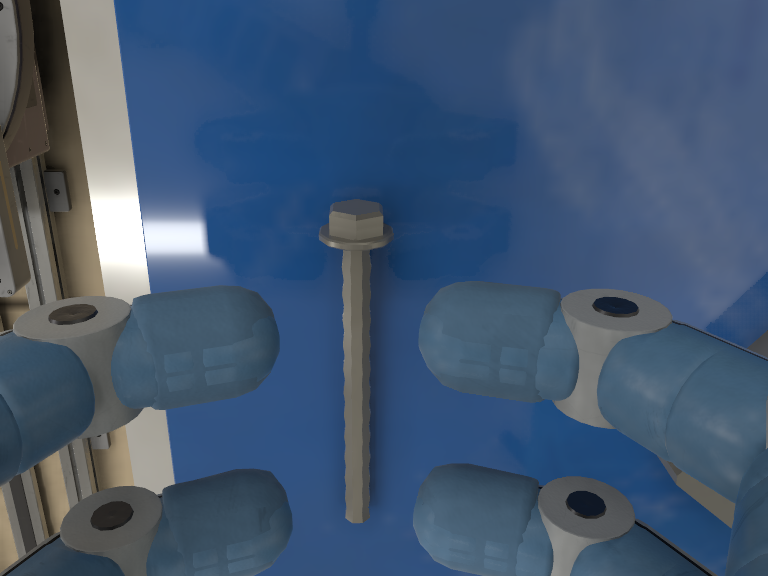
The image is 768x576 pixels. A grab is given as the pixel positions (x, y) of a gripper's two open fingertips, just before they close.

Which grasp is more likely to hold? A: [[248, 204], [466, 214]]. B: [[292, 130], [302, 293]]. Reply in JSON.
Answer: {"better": "A", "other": "slips"}

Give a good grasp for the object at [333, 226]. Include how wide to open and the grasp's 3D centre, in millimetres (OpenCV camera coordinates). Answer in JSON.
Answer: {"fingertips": [[357, 154], [357, 274]], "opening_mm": 31, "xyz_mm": [-7, -18, 173]}

